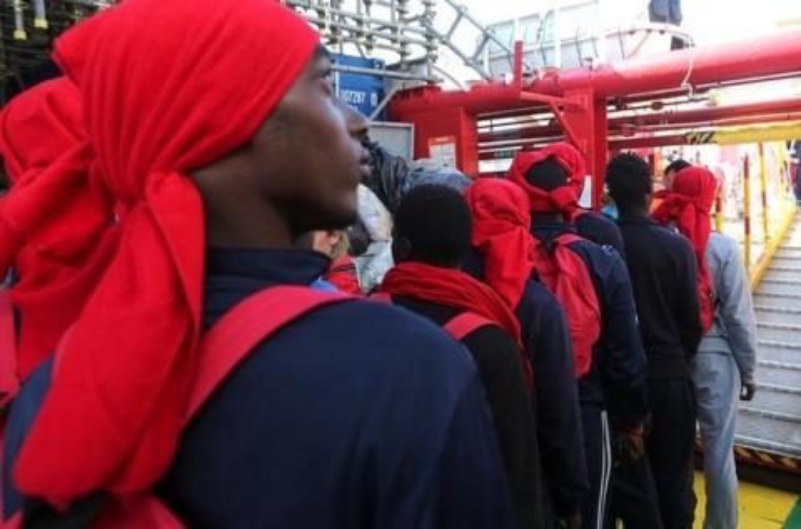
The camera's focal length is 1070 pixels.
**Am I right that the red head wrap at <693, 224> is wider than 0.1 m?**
Yes.

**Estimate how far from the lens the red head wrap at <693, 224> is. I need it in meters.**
Looks like 4.51 m.

